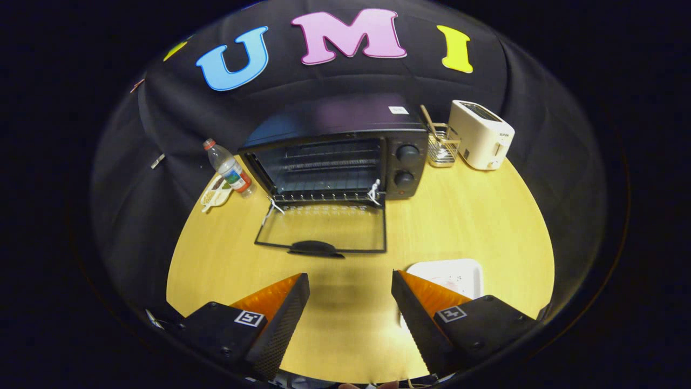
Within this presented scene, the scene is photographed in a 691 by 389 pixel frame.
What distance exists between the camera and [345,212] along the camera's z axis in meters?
0.37

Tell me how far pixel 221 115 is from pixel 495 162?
95.2cm

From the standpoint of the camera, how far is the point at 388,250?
0.30 metres

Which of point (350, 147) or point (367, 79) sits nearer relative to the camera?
point (350, 147)

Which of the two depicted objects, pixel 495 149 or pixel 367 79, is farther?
pixel 367 79

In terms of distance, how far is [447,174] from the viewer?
39.5cm

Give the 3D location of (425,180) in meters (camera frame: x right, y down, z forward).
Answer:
(0.178, -0.057, 0.393)

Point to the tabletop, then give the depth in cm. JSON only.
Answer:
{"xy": [475, 216], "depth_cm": 31.2}

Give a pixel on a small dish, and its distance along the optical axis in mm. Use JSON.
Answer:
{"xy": [213, 193], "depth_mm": 465}

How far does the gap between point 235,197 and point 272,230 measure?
216 mm

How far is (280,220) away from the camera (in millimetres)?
376

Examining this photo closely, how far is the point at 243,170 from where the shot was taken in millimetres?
394

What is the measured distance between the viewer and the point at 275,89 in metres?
0.45

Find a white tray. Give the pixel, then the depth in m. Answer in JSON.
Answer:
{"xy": [451, 273], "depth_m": 0.249}

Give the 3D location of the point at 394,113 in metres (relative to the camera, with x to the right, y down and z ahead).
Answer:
(0.076, -0.173, 0.260)

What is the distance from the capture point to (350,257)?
1.005 ft

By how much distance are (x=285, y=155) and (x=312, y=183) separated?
0.379 ft

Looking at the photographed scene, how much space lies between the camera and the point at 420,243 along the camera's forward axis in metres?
0.30

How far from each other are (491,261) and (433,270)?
13.5 centimetres
